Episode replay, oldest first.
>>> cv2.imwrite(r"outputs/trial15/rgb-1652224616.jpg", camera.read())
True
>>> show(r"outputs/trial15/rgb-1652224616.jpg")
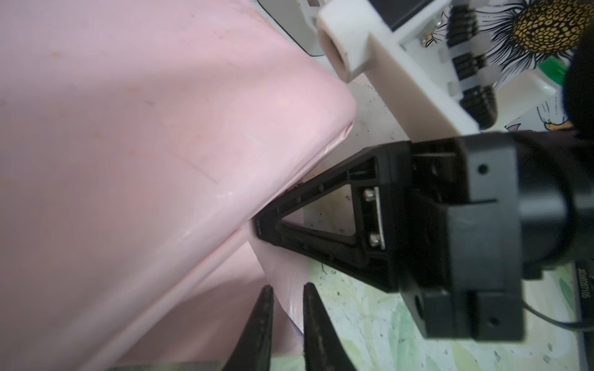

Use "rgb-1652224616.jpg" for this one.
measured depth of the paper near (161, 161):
5 cm
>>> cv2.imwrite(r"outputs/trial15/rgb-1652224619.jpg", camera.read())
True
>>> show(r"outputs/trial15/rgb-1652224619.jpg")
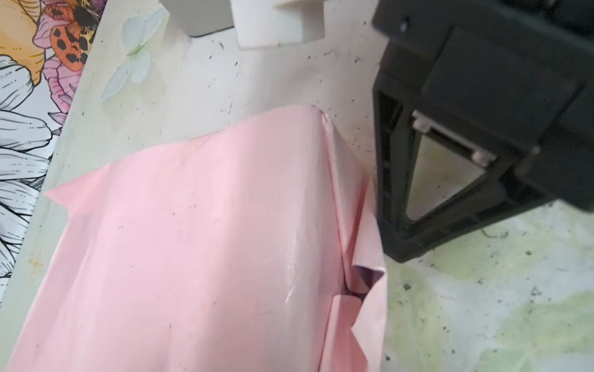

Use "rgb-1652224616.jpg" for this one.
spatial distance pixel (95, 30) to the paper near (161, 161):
5 cm
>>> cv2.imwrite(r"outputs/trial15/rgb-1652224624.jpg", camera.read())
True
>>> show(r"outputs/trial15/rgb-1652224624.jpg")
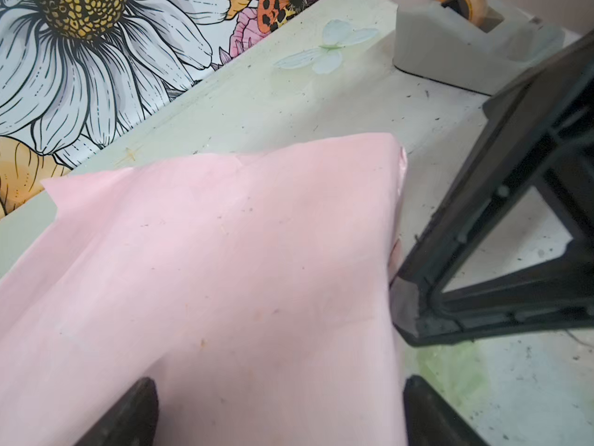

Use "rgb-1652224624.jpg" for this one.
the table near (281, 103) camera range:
32 cm
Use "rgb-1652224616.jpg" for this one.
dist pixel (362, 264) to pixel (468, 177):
6 cm
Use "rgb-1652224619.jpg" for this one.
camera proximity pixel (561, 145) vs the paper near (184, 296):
pixel (561, 145)
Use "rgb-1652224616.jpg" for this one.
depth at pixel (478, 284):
7 cm
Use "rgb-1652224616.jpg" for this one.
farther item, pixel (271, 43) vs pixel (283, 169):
pixel (271, 43)
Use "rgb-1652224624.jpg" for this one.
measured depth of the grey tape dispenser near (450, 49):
25 cm
